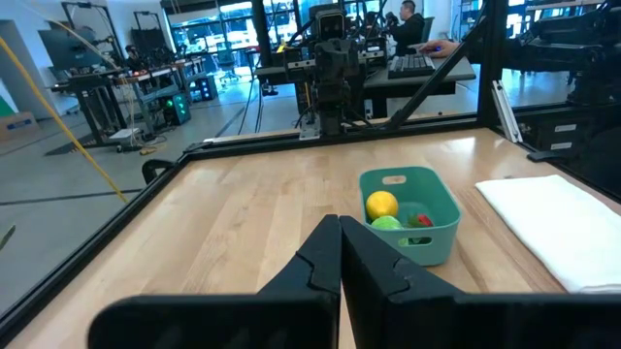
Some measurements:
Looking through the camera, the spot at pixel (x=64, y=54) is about 346 cm away.
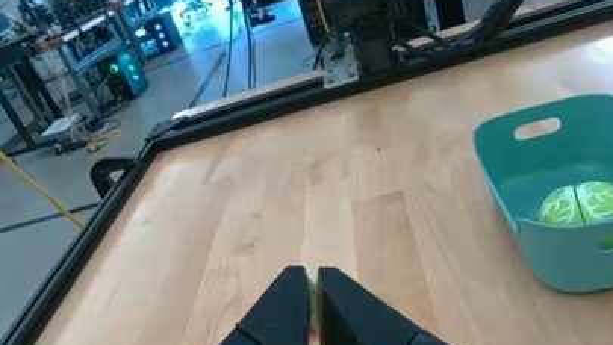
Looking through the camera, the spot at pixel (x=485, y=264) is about 34 cm away.
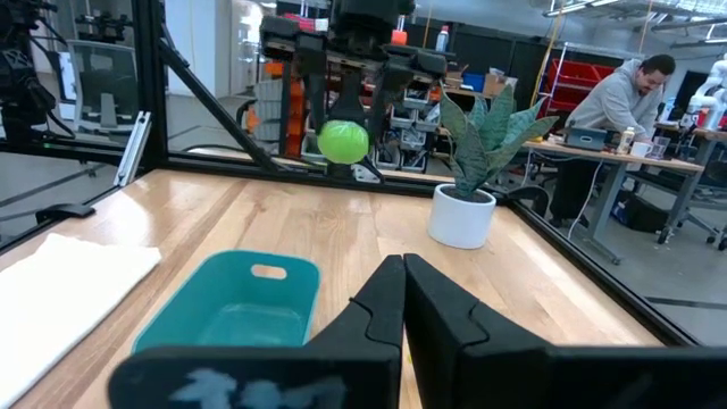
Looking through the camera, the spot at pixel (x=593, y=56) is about 428 cm away.
